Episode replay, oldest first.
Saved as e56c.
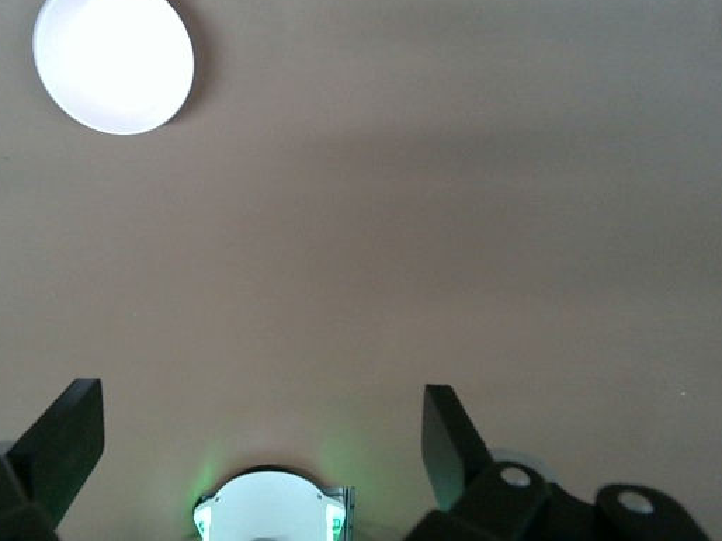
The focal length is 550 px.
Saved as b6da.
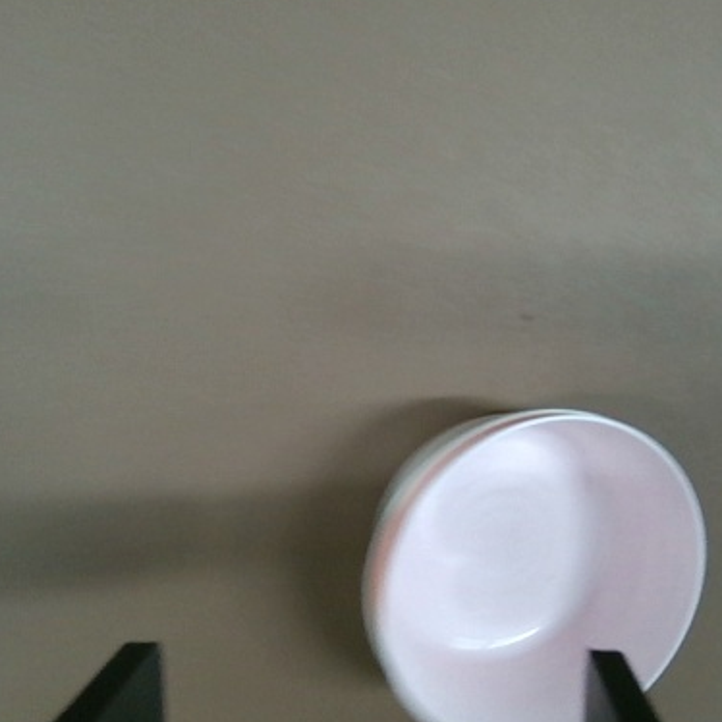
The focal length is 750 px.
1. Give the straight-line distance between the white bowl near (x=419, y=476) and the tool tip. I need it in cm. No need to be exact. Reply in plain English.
The separation between the fingertips and the white bowl near (x=419, y=476) measures 9 centimetres.
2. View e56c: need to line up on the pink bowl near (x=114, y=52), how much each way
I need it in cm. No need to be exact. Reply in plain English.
Lining the jaws up with the pink bowl near (x=114, y=52) requires a translation of 14 centimetres to the left and 17 centimetres up.
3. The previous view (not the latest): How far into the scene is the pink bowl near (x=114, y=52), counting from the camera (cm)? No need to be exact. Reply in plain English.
The distance from the camera to the pink bowl near (x=114, y=52) is 44 centimetres.
